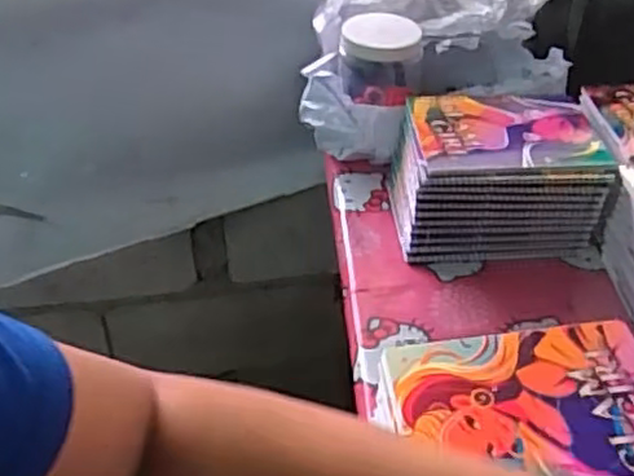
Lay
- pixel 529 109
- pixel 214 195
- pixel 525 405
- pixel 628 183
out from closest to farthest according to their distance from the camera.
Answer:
pixel 525 405, pixel 628 183, pixel 529 109, pixel 214 195

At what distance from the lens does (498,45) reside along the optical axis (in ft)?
3.046

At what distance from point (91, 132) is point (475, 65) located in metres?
0.568

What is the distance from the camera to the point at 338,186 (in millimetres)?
904

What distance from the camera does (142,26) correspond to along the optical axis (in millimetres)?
1070

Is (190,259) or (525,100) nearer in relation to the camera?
(525,100)

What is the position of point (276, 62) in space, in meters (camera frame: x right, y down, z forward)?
(-0.057, -0.255, 1.097)

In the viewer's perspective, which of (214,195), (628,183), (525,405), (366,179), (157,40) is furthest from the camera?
(214,195)

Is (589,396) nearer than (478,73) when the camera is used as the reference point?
Yes

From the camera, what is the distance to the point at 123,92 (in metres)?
1.118

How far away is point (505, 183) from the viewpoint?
74.7cm

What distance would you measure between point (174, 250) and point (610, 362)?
34.75 inches

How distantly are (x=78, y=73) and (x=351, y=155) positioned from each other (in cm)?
43.3

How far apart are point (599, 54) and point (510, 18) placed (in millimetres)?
174

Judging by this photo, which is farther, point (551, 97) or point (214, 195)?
point (214, 195)

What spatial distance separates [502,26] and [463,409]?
56.0cm

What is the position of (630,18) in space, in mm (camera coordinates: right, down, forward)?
(424, -297, 968)

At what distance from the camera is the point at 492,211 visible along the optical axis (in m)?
0.768

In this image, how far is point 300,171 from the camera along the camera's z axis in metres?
1.194

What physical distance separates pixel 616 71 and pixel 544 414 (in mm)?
677

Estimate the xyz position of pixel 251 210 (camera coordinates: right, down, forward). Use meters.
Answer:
(-0.104, -0.048, 1.271)

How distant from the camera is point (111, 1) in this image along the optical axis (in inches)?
41.15

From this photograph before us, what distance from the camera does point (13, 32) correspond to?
3.435 feet
